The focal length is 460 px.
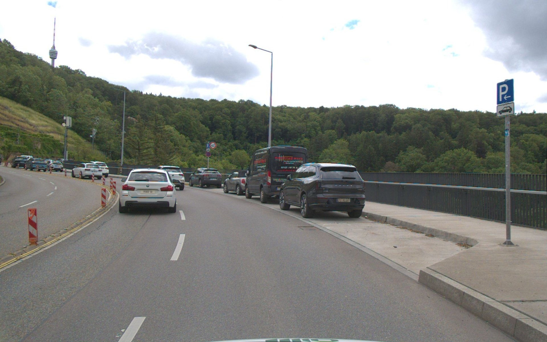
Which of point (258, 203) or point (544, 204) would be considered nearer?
point (544, 204)

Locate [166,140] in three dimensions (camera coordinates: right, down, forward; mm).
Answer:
(-14795, -3531, 61000)

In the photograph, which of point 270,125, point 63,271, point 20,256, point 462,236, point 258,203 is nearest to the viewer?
point 63,271

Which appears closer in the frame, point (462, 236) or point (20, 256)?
point (20, 256)

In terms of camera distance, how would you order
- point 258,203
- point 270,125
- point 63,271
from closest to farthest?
point 63,271, point 258,203, point 270,125

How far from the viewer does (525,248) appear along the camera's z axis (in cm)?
824

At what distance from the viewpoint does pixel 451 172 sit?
15.6 metres

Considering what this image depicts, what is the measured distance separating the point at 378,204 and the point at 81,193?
646 inches

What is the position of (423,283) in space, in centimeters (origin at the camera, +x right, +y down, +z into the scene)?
(201, 151, 634)

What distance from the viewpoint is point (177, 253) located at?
8.46 metres

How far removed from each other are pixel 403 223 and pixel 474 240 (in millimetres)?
3437

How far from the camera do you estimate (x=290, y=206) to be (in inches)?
700

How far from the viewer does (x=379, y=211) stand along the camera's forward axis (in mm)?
15643

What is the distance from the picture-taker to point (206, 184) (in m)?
36.1

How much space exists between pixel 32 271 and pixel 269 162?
1414 cm

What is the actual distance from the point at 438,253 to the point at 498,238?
1608 millimetres

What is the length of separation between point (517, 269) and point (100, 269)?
614cm

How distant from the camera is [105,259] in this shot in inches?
310

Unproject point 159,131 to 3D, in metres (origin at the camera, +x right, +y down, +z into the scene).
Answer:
(-17.20, -5.14, 67.03)

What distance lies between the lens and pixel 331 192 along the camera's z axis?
14328mm

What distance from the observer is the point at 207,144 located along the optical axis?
1593 inches

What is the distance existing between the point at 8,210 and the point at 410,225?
13.6 metres

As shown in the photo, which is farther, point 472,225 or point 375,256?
point 472,225
